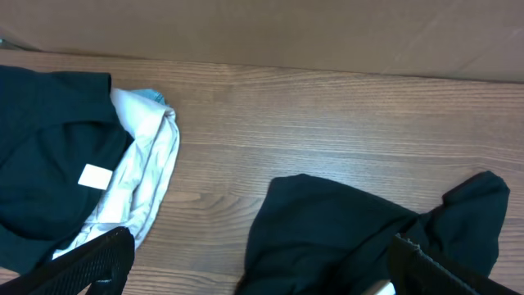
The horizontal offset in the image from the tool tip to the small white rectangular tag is 21.6 cm left.
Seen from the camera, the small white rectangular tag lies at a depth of 34.2 cm.
